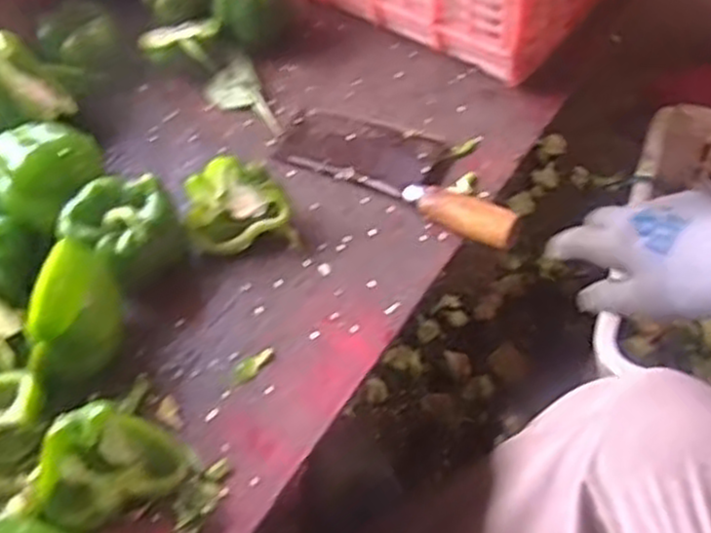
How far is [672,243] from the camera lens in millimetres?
478

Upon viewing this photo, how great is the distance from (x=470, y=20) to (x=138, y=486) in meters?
0.50

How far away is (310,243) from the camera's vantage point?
2.257 feet

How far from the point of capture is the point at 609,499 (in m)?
0.52

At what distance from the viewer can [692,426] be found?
0.48 metres

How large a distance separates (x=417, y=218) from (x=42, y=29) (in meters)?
0.42

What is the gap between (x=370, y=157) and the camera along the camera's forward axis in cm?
72.0

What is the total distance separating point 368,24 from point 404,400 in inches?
17.85

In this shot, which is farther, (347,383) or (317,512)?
(317,512)

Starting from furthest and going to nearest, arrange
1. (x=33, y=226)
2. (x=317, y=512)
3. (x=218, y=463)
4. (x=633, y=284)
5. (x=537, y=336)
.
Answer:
(x=537, y=336) → (x=317, y=512) → (x=33, y=226) → (x=218, y=463) → (x=633, y=284)

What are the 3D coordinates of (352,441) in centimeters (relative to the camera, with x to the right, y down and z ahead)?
(-0.2, 19.6, 88.8)

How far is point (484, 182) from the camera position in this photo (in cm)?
71.0

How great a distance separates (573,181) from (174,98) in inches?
24.64

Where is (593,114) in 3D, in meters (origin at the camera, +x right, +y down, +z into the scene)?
(0.404, -0.258, 1.287)

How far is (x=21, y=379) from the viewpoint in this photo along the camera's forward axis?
0.54 m

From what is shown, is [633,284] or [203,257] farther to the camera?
[203,257]

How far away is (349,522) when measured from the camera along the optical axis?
0.86 m

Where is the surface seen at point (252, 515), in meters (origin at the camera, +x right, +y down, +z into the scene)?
(-0.068, 0.166, 0.537)

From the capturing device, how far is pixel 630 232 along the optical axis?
19.59 inches

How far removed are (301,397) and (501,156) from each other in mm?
299

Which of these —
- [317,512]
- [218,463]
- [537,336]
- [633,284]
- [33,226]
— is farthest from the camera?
[537,336]

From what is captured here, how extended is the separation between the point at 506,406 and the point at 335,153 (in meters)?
0.41
